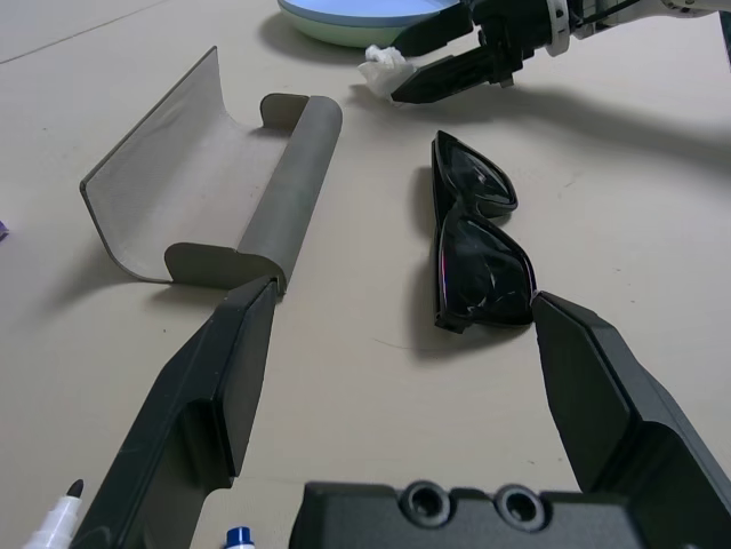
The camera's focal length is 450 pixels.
What's the length of the vector from point (375, 239) to point (655, 371), in m?
=> 0.149
Which is the more faraway one, point (506, 102) or point (375, 239)?
=> point (506, 102)
Which one is closer up, point (538, 62) or point (527, 178)?
=> point (527, 178)
So which is further, point (611, 18) or point (655, 371)?
=> point (611, 18)
Say the depth of point (626, 405). Report lengths in m.
=> 0.081
If I drew a straight line from point (527, 178) to point (506, 102), how long would it be, in m?
=> 0.106
How much distance lies between point (611, 18) and point (626, 405), point to point, in m?
=> 0.341
